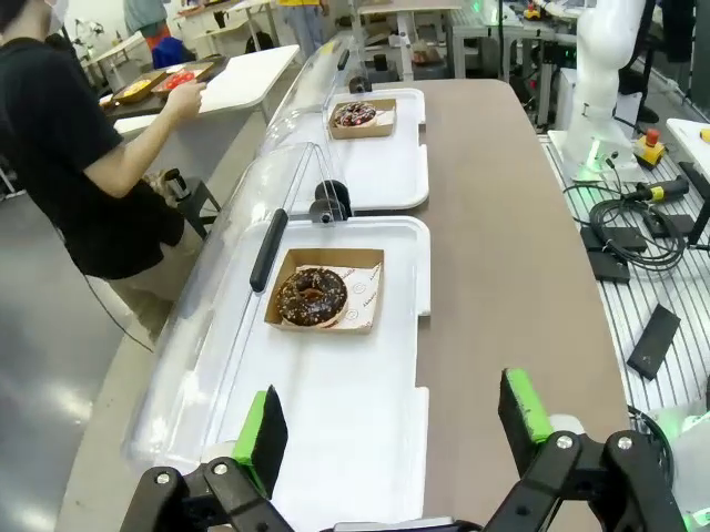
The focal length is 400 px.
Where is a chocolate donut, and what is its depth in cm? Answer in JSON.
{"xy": [312, 298], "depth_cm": 52.0}
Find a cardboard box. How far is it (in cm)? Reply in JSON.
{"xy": [361, 266], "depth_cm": 57.2}
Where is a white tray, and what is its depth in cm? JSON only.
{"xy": [356, 410], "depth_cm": 43.3}
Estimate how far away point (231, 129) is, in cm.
297.7
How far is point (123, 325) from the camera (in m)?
1.767
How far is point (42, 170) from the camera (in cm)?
52.7
